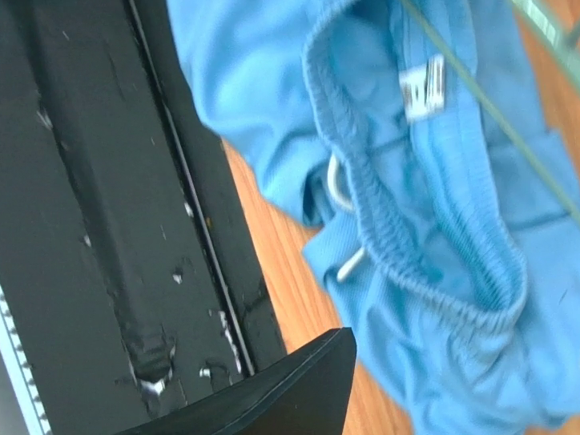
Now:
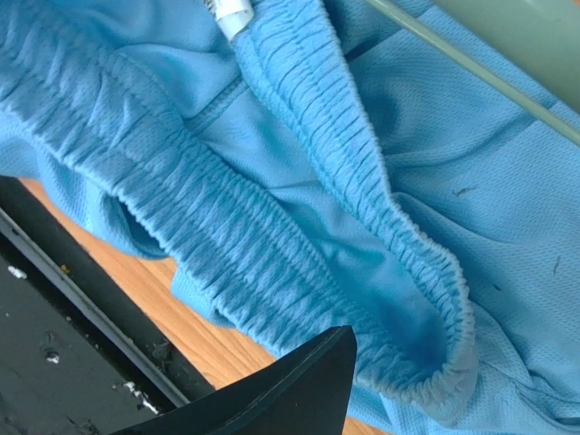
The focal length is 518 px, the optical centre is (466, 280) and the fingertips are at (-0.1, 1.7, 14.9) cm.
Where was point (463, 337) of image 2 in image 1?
[507, 319]
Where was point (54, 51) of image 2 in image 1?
[335, 88]
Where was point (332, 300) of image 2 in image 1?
[419, 278]
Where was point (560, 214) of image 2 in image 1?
[563, 277]
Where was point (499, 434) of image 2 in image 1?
[489, 418]
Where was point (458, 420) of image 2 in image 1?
[466, 397]
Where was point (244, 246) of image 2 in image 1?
[382, 224]
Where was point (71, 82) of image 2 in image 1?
[337, 105]
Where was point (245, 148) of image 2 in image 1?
[392, 177]
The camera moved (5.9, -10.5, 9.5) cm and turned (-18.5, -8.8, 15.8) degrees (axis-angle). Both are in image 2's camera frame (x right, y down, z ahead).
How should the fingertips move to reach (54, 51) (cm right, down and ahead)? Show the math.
Match in image 1: (335, 88)
Lens distortion: small
Without the rotation = (335, 88) rotated by (18.5, 8.8, -15.8) degrees = (322, -80)
Shift in x = 322 - 54 = 268 px
Pixels from centre = 322 - 466 = -144 px
Depth = (focal length * move right - pixels from centre * move ahead) / shift = (518 * 5.9 - (-144) * 9.5) / 268 = (3056.2 - (-1368)) / 268 = 4424.2 / 268 = 16.5 cm
Right of the camera ≈ -13.3 cm
Down from the camera ≈ -7.4 cm
From the fingertips = (right, down, depth) - fingertips = (-13.3, -7.4, 16.5) - (-0.1, 1.7, 14.9) = (-13.2, -9.1, 1.6) cm
Between the fingers? no
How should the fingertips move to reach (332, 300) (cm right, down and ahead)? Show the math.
Match in image 1: (419, 278)
Lens distortion: small
Without the rotation = (419, 278) rotated by (18.5, 8.8, -15.8) degrees = (475, 109)
Shift in y = 109 - 300 = -191 px
Pixels from centre = 109 - 280 = -171 px
Depth = (focal length * move down - pixels from centre * move ahead) / shift = (518 * (-10.5) - (-171) * 9.5) / (-191) = (-5439 - (-1624.5)) / (-191) = -3814.5 / (-191) = 20.0 cm
Right of the camera = (x - centre x) * depth / focal length = (332 - 466) * 20.0 / 518 = -5.2 cm
Down from the camera = (y - centre y) * depth / focal length = (300 - 280) * 20.0 / 518 = 0.8 cm
From the fingertips = (right, down, depth) - fingertips = (-5.2, 0.8, 20.0) - (-0.1, 1.7, 14.9) = (-5.1, -0.9, 5.1) cm
Between the fingers? no
